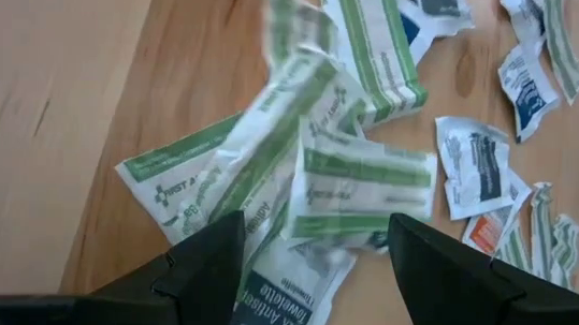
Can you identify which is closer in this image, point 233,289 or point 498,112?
point 233,289

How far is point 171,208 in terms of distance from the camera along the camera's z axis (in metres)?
0.099

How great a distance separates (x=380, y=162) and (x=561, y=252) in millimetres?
174

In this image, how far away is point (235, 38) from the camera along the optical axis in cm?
11.8

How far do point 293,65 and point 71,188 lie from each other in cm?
7.6

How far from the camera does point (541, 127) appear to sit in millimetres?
227

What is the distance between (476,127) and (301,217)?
0.123 meters

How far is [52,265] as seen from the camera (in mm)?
87

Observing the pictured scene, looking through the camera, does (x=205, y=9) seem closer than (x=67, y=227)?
No

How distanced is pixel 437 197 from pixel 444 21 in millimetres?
87

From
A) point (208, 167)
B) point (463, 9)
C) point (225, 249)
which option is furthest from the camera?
point (463, 9)

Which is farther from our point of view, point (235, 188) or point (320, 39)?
point (320, 39)

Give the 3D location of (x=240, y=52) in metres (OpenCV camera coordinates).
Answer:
(-0.017, -0.037, 0.119)

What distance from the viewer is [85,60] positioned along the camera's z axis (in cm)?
9.5

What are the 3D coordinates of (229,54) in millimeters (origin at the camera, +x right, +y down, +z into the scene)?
(-20, -36, 117)

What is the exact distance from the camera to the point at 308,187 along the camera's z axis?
12.0cm

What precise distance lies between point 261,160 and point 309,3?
66 millimetres

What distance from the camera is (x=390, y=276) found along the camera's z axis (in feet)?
0.477

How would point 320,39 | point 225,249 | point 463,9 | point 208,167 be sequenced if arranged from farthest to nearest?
point 463,9, point 320,39, point 208,167, point 225,249

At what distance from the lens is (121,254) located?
0.311 ft

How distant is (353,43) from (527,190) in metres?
0.148

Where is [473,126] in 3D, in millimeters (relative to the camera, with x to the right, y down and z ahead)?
(97, -19, 184)

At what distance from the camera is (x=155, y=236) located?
0.099 m
